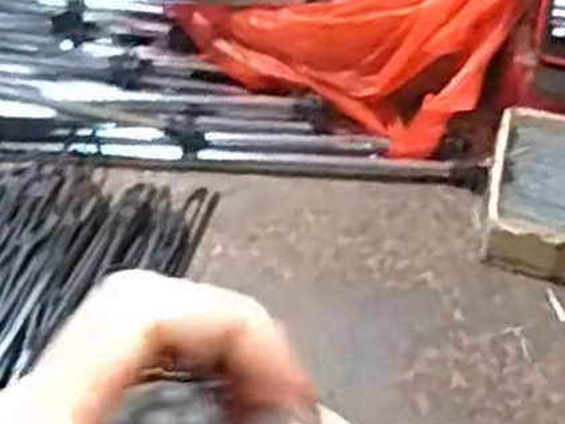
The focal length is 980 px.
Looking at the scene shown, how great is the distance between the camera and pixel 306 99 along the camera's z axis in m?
0.57

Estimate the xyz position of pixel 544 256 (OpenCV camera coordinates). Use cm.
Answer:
(13.5, 2.3, 50.4)

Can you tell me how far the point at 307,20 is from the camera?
53.8 cm

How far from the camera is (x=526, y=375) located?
492mm

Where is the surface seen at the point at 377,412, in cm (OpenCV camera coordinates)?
(4.6, 9.7, 48.1)

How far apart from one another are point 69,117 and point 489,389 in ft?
0.86

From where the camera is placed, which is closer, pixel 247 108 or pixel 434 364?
pixel 434 364

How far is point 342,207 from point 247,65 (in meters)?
0.10

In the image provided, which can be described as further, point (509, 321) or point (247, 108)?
point (247, 108)

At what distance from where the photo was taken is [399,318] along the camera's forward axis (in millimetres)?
513

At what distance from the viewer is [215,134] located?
1.854 ft

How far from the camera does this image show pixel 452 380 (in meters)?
0.49

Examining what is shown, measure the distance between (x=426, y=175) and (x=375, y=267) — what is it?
0.07 m

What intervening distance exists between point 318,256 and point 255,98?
10.9 cm

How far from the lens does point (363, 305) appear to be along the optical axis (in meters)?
0.52

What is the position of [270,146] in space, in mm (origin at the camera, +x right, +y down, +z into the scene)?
(-7, -38, 566)

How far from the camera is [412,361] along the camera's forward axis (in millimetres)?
499

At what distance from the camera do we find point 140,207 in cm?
53.6

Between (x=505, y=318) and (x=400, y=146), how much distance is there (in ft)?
0.39

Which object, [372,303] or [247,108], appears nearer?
[372,303]
